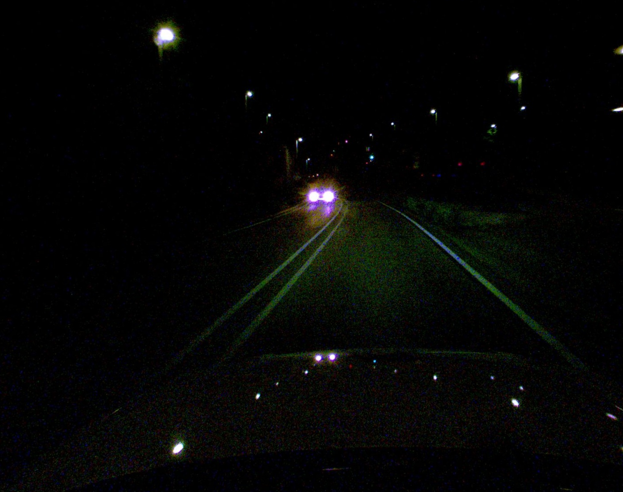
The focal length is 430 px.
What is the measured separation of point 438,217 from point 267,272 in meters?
10.2

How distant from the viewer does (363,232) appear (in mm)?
13987

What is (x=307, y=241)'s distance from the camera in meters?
12.0

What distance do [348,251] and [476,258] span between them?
2.95m

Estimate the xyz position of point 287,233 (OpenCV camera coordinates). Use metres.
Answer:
(-0.79, -0.42, 14.69)

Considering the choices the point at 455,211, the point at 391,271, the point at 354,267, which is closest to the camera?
the point at 391,271

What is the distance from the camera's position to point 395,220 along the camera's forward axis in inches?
729

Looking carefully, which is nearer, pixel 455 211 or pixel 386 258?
pixel 386 258

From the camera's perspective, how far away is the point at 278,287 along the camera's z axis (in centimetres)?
691

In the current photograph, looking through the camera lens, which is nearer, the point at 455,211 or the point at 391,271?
the point at 391,271

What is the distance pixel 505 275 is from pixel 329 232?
323 inches

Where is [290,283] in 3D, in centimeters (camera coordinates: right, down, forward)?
(-33, 58, 712)

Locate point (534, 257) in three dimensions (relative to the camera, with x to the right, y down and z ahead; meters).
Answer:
(3.95, 0.25, 7.35)

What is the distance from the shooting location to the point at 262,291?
665 cm

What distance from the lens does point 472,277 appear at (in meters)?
6.87

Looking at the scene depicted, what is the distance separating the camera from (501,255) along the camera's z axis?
784cm

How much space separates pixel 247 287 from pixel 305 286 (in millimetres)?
898

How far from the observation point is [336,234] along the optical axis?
44.5 ft

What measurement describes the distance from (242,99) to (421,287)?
1848 inches

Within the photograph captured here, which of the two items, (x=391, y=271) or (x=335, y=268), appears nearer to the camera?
(x=391, y=271)

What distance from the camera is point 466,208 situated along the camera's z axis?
552 inches

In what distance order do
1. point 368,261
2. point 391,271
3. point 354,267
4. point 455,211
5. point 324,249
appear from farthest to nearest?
point 455,211 → point 324,249 → point 368,261 → point 354,267 → point 391,271

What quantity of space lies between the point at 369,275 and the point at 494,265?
2.24 meters
